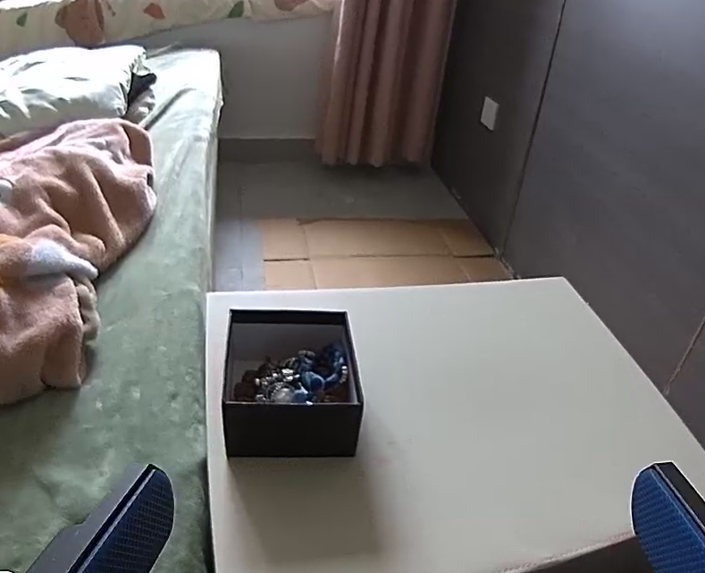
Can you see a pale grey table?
yes

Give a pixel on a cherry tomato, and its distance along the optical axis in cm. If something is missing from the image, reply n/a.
n/a

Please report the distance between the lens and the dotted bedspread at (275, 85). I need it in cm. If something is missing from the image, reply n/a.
n/a

